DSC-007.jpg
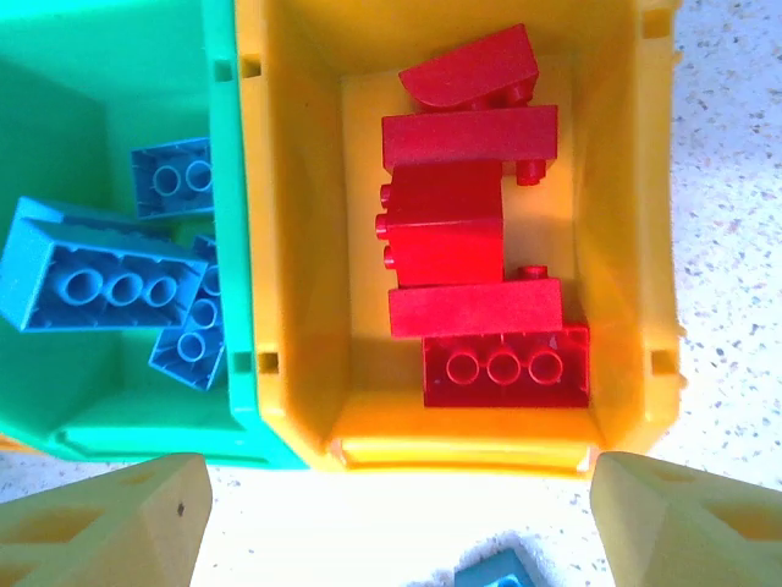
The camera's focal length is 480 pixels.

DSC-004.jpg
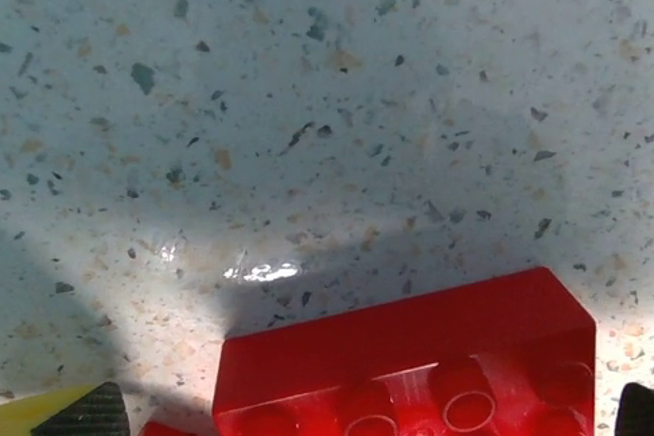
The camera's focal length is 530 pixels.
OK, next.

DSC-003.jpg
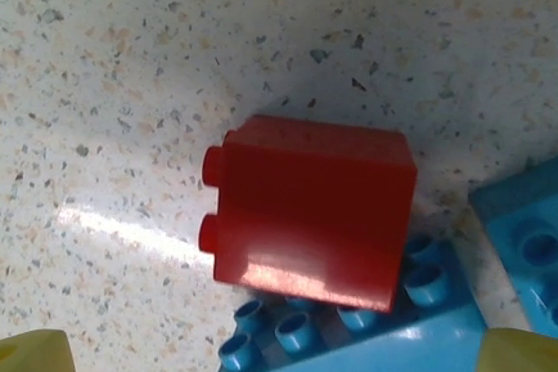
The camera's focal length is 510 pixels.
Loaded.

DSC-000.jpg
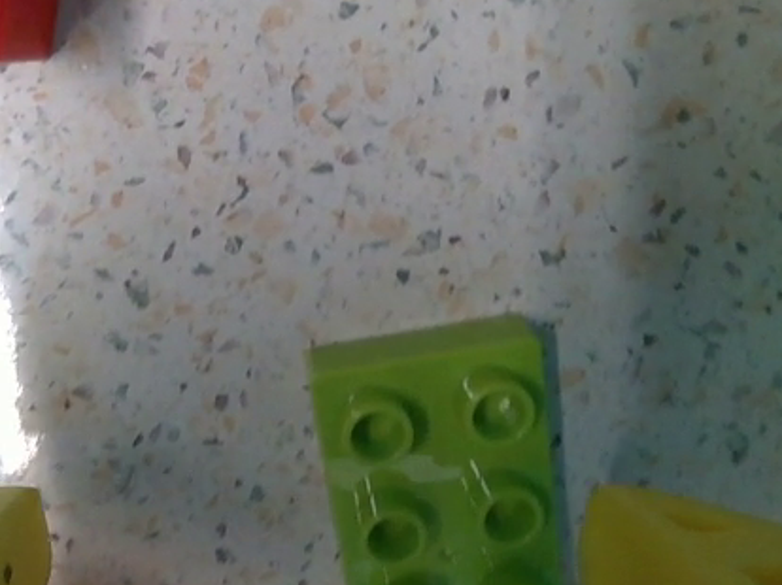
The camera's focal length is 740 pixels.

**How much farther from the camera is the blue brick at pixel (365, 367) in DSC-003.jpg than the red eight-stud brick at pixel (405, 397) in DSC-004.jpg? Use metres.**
0.023 meters

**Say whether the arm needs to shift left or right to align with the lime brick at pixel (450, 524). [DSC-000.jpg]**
right

